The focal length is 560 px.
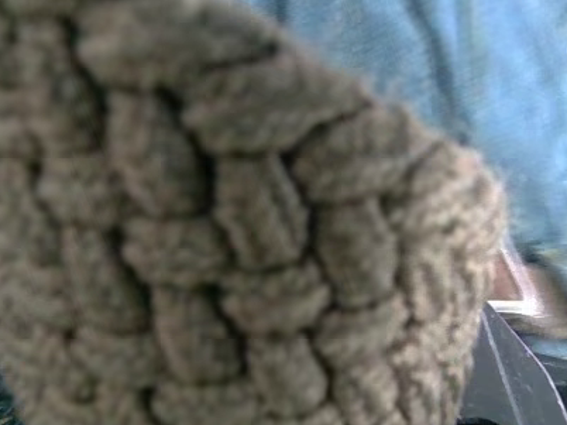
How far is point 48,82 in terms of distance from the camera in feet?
0.148

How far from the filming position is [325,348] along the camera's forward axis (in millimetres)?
49

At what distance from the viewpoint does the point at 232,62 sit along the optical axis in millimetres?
44

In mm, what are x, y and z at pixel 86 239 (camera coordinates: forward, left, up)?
(48, 16, -2)

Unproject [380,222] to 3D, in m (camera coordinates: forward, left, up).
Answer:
(0.049, -0.009, -0.001)

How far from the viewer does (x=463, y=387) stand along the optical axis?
5.9cm

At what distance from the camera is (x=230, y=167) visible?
4.5cm

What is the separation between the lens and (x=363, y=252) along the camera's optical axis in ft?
0.158

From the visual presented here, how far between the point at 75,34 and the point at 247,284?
0.024 m

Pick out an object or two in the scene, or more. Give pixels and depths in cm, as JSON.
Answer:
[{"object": "braided belt", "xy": [200, 284], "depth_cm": 4.7}]

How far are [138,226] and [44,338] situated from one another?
0.016m

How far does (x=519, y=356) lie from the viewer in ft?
0.224

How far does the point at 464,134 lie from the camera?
0.226 metres
